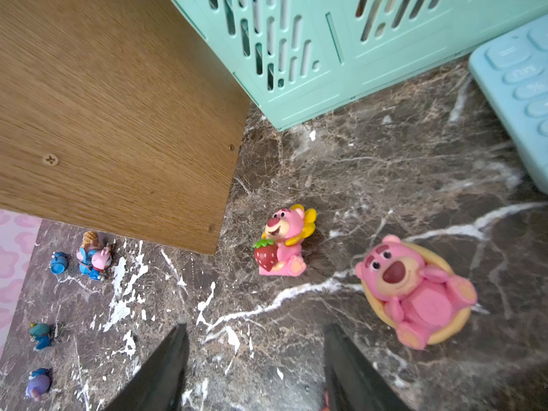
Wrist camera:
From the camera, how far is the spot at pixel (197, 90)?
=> 23.1 cm
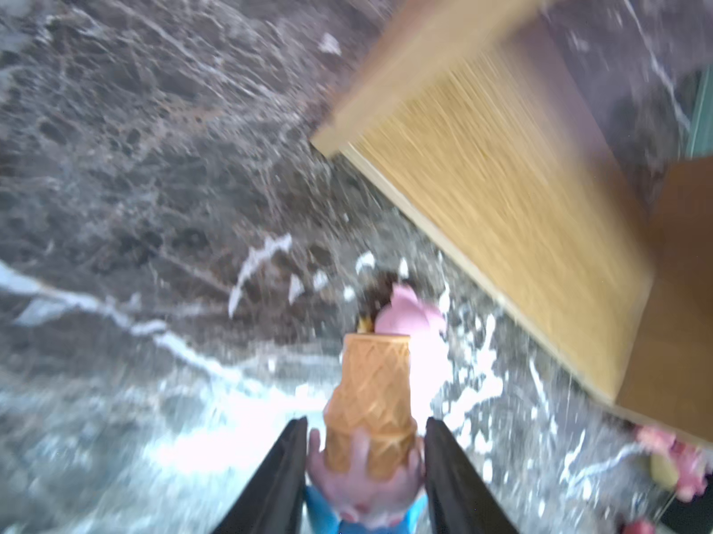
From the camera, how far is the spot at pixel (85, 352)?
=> 11.6 cm
